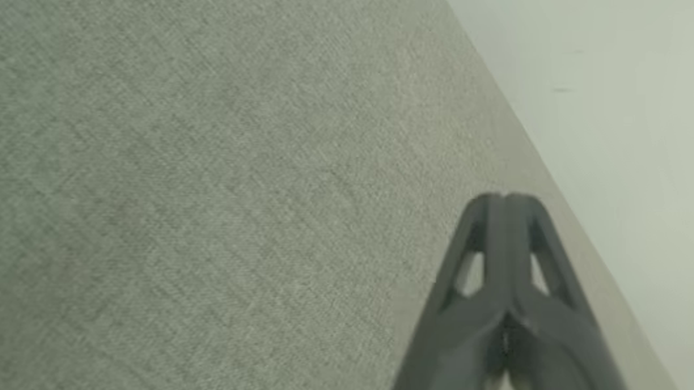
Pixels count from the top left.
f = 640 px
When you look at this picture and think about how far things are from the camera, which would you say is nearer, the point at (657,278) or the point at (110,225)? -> the point at (110,225)
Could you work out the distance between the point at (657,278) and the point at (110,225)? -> about 74.1 centimeters
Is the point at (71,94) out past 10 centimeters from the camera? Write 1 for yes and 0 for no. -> 1
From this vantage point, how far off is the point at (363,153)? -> about 27.3 centimeters
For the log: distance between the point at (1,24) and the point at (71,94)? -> about 2.2 centimeters
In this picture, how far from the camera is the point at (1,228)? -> about 16.0 centimeters
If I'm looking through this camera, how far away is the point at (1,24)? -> about 17.4 centimeters
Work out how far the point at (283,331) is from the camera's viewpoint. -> about 21.0 centimeters
